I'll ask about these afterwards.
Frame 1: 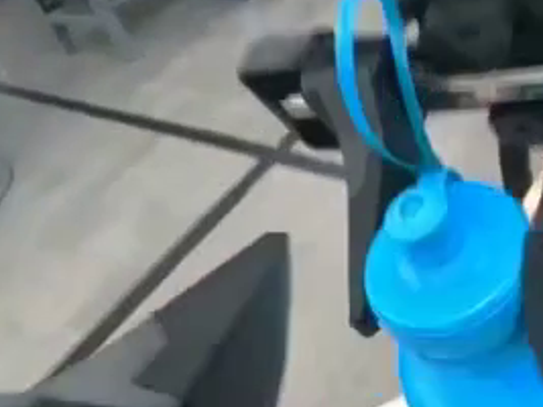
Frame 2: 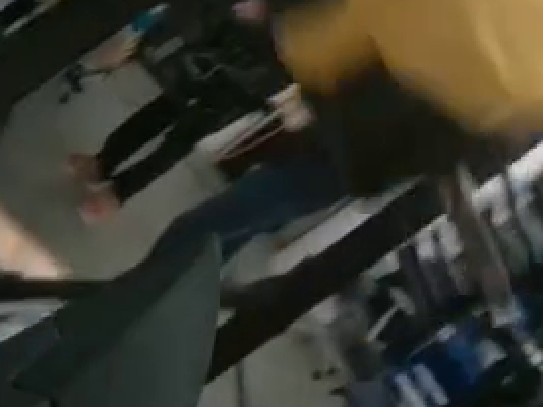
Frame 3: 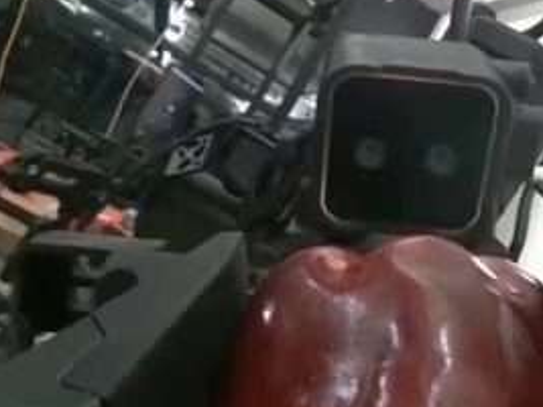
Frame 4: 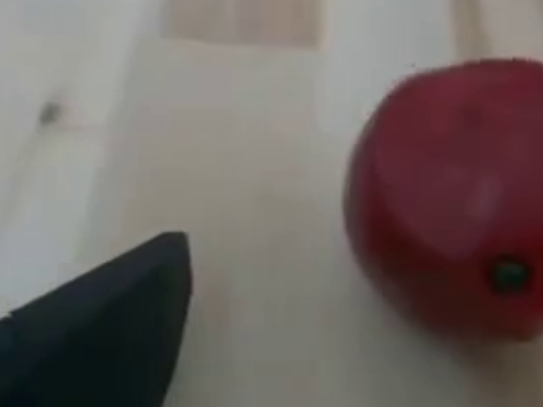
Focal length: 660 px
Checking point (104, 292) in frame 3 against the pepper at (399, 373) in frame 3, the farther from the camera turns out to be point (104, 292) in frame 3.
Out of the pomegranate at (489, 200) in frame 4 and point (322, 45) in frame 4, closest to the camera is the pomegranate at (489, 200) in frame 4.
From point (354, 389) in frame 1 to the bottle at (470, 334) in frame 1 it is 1.5 m.
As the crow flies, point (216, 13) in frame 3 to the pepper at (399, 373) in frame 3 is 4.7 m.
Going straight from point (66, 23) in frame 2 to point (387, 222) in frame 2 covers 0.4 m.
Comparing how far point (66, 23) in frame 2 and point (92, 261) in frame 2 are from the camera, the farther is point (92, 261) in frame 2.
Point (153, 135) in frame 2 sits 3.1 m from the camera.
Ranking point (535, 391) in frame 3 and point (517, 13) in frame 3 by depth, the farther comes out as point (517, 13) in frame 3.
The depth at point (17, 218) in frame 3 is 1.7 m.
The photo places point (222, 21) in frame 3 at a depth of 4.6 m.
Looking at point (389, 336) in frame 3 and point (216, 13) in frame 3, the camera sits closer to point (389, 336) in frame 3.
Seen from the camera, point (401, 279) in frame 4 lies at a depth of 0.1 m.
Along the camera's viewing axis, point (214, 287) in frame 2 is 0.1 m out.
